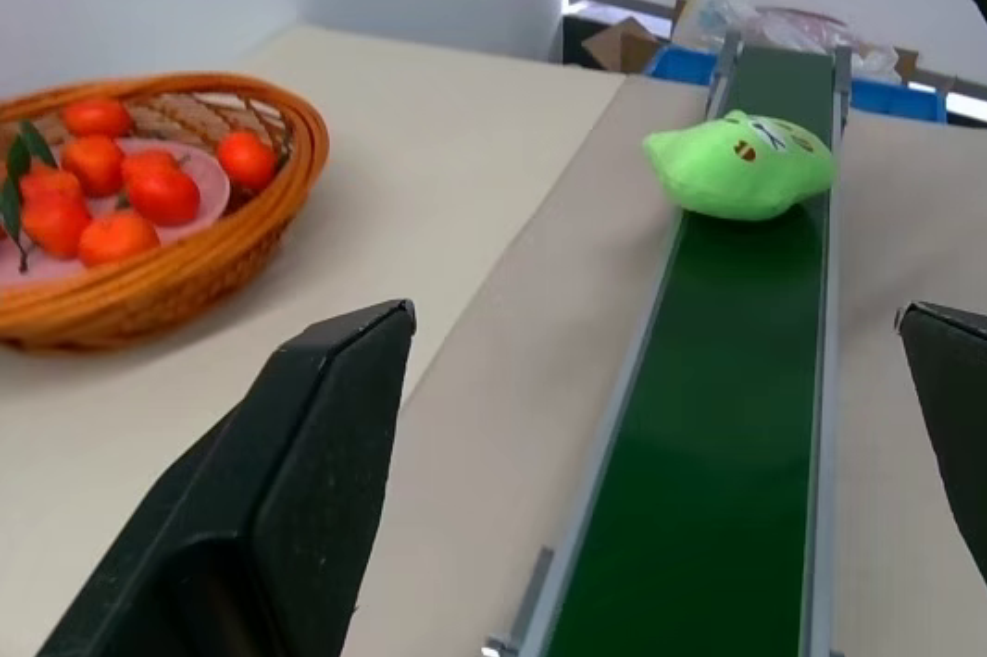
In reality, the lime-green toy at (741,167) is 6 centimeters wide.
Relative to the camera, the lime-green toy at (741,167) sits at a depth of 37 centimeters.
